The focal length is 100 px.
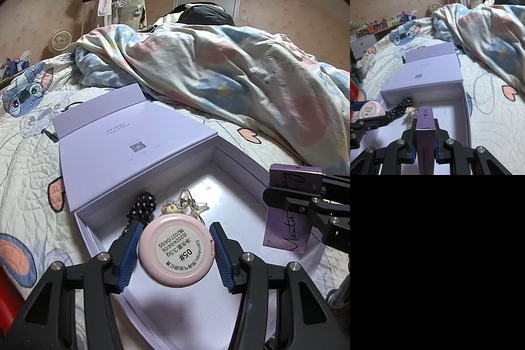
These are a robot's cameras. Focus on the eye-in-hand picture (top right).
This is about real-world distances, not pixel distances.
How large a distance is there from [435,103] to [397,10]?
6.093 feet

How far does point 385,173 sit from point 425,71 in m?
0.272

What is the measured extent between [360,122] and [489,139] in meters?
0.220

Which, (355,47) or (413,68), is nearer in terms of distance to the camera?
(413,68)

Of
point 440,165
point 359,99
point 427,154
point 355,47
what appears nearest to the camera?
point 427,154

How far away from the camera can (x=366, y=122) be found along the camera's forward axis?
4.39 inches

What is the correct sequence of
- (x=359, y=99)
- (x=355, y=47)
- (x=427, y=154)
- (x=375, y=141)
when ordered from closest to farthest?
1. (x=427, y=154)
2. (x=375, y=141)
3. (x=359, y=99)
4. (x=355, y=47)

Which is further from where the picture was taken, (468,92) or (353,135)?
(468,92)

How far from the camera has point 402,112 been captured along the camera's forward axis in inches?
9.42

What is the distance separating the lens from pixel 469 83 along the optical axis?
0.927ft

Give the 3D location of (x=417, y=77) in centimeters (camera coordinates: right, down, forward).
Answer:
(-5.1, -2.5, 26.5)

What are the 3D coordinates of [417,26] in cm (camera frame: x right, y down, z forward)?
(-13.5, -46.7, 66.7)

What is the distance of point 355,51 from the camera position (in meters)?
1.049

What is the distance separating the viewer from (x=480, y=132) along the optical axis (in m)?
0.176

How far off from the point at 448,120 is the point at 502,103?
141mm

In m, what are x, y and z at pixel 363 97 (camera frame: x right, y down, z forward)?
(-0.267, 0.034, 0.304)

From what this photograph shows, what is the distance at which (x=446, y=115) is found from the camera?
22.2 centimetres

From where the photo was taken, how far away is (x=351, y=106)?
0.444ft

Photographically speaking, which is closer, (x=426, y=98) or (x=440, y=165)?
(x=440, y=165)

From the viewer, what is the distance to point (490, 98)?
0.232 metres

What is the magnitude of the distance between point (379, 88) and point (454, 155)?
36.6cm

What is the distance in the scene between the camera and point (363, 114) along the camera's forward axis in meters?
0.135

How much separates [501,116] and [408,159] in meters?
0.211
